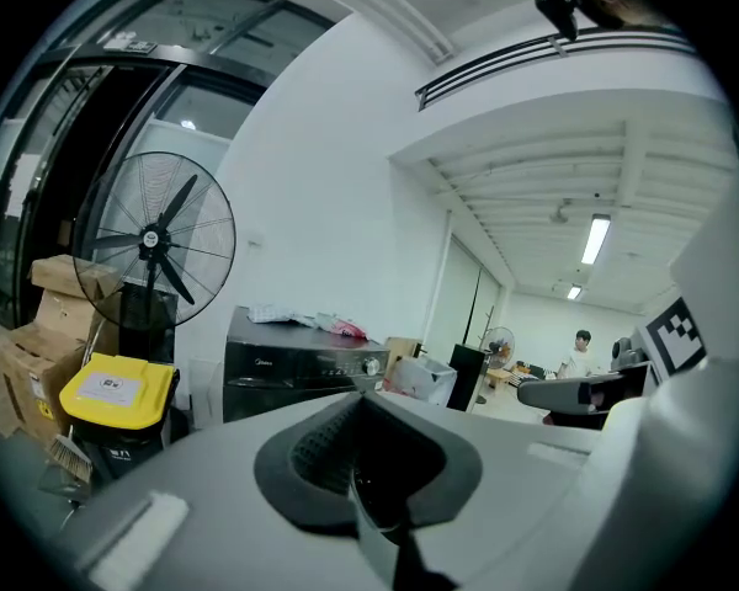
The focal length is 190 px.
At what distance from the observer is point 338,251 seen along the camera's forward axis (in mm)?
1354

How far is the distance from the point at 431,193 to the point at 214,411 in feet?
9.064

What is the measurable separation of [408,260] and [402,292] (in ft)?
1.083

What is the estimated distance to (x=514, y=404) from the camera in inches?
110.26

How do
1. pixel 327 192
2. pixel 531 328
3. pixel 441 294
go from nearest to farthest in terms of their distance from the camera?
pixel 327 192 → pixel 441 294 → pixel 531 328

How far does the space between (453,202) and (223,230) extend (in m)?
2.469

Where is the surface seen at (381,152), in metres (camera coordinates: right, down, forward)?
(0.112, -1.308, 1.457)

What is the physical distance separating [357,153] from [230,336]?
1592 millimetres

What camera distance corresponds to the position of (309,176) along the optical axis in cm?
113.3

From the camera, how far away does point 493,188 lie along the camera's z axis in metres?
1.816

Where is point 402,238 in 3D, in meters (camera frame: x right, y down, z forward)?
(0.316, -0.556, 1.748)

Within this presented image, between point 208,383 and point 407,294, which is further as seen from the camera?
point 407,294

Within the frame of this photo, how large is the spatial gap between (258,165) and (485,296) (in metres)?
4.416

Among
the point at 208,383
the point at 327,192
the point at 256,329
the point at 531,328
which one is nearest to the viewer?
the point at 256,329

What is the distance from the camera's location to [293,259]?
45.78 inches

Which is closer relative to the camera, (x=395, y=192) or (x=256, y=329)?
(x=256, y=329)

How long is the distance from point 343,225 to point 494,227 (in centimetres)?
258.7

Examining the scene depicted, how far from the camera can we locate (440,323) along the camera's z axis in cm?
254.8

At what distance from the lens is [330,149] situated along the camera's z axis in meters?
1.180

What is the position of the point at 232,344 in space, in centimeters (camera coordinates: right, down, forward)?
(-35.2, 12.4, 40.2)

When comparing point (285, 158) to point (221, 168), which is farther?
point (285, 158)

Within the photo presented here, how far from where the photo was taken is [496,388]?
3564 mm

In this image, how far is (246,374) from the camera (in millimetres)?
424
